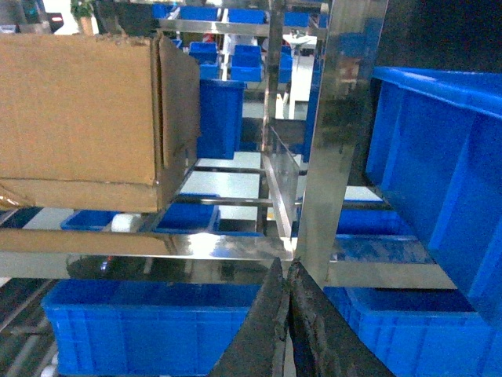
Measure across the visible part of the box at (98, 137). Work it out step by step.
Physical span: about 18.9 cm
Opposite edges: (97, 209), (100, 37)
Span in the image = sqrt((100 - 97)^2 + (209 - 37)^2) = 172 px
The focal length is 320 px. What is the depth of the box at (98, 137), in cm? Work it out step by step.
Distance = focal length * physical span / span in the image = 320 * 18.9 / 172 = 35.2 cm
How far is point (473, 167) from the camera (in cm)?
27.2
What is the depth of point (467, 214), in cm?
28.0
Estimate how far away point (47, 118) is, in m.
0.33
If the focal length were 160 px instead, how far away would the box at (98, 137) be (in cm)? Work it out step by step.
Distance = focal length * physical span / span in the image = 160 * 18.9 / 172 = 17.6 cm
